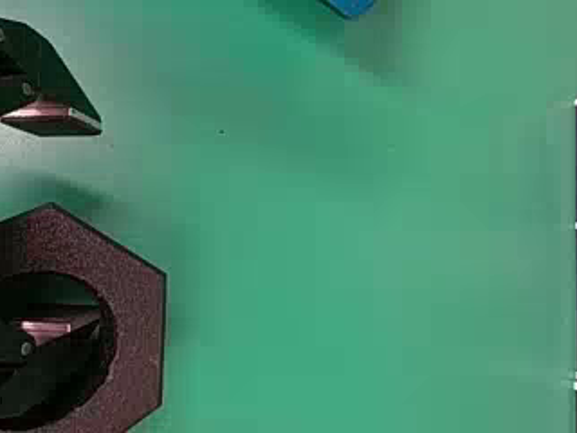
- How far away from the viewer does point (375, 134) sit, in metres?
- In camera coordinates, point (375, 134) has a depth of 0.29 metres.
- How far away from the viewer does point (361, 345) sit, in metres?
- In camera coordinates, point (361, 345) has a depth of 0.26 metres.
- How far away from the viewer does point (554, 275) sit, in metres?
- In camera coordinates, point (554, 275) has a depth of 0.41 metres.
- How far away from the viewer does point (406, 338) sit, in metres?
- In camera coordinates, point (406, 338) has a depth of 0.28 metres.
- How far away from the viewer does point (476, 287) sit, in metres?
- In camera coordinates, point (476, 287) has a depth of 0.34 metres.
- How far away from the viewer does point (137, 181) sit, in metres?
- In camera coordinates, point (137, 181) has a depth of 0.19 metres.
